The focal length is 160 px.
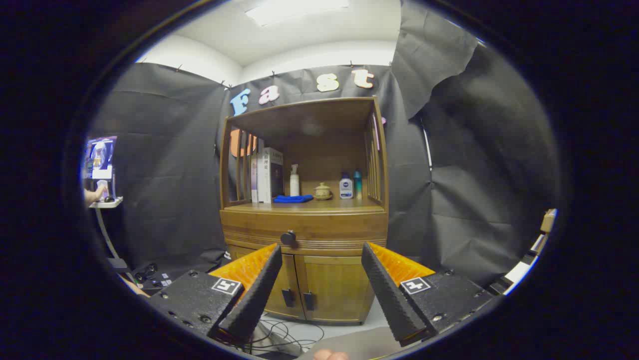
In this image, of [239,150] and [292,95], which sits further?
[292,95]

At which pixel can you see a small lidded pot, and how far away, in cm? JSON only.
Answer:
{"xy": [323, 191], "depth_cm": 70.4}

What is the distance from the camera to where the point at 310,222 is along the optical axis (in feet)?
1.409

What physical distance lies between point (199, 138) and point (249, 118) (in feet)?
3.297

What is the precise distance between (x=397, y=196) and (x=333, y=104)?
0.777 m

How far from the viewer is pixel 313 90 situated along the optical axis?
3.672 ft

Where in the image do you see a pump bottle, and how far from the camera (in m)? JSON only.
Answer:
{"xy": [294, 181], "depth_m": 0.758}

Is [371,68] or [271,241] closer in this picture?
[271,241]

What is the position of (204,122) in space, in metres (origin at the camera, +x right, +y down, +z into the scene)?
(-1.139, -0.653, 1.098)

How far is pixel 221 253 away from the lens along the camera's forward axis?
1.146 m

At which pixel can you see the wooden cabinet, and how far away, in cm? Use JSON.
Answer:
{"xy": [304, 210], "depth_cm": 47.5}

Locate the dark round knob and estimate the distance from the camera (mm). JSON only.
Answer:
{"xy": [288, 237], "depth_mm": 399}

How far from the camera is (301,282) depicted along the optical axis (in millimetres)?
438

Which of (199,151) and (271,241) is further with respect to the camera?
(199,151)

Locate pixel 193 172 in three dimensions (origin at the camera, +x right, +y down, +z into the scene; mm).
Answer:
(-1091, -90, 1004)

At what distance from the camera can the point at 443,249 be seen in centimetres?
59.1

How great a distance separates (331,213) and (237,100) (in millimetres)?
1682

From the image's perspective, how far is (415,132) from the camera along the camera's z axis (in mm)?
909

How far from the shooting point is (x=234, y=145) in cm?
121.5

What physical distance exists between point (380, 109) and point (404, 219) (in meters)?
0.897

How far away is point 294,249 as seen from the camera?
0.437 metres
